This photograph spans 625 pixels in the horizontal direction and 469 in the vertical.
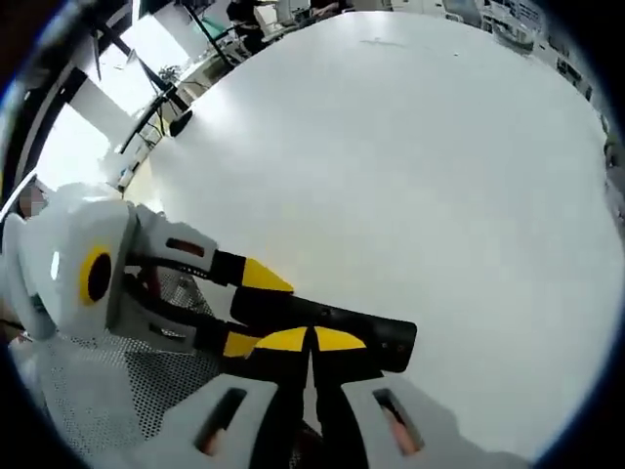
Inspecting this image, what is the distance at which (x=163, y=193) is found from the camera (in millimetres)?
333

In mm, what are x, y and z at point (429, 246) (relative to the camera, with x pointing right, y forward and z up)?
(93, 143, -9)

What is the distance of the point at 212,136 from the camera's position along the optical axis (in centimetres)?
33.7

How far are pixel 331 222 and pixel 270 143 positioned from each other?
0.505ft

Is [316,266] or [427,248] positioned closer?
[427,248]

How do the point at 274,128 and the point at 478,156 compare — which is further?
the point at 274,128

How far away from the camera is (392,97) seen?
0.216 m

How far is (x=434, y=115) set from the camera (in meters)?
0.183

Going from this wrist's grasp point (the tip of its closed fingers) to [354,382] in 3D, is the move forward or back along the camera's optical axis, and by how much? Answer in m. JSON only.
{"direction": "back", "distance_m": 0.067}

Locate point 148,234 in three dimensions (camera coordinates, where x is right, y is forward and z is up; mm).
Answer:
(-102, 100, 0)

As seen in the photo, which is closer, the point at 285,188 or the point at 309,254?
the point at 309,254

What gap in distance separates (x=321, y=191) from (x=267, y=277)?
0.099 meters

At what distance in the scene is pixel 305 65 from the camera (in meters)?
0.337

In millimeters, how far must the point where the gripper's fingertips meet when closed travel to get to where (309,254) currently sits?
64

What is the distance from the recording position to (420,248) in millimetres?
146

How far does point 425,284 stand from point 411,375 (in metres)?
0.071

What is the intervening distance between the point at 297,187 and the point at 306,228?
4.9cm

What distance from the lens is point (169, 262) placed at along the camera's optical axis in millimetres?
107

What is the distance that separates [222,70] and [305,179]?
8.638 ft

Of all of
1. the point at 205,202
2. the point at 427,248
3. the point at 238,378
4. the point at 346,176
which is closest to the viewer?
the point at 238,378

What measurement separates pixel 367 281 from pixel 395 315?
3.4cm

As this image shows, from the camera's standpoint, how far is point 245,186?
0.239 m

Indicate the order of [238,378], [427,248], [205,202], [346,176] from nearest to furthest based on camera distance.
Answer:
[238,378] → [427,248] → [346,176] → [205,202]

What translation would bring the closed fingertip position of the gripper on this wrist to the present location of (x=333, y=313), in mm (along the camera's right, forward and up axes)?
(4, 7, 1)

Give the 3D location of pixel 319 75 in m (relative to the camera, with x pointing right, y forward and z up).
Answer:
(0.016, 0.296, 0.292)

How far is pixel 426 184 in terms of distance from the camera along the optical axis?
0.530 ft

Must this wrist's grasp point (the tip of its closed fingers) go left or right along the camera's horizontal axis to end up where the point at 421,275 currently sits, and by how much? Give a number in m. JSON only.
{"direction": "right", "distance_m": 0.072}
